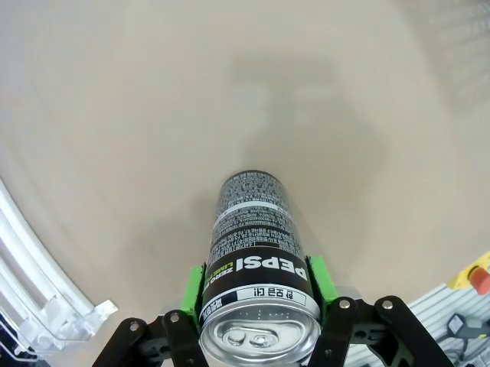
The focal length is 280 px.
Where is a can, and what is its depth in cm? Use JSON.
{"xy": [259, 316], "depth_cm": 9.8}
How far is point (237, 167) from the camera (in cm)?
22.9
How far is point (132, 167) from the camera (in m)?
0.232
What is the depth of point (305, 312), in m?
0.098
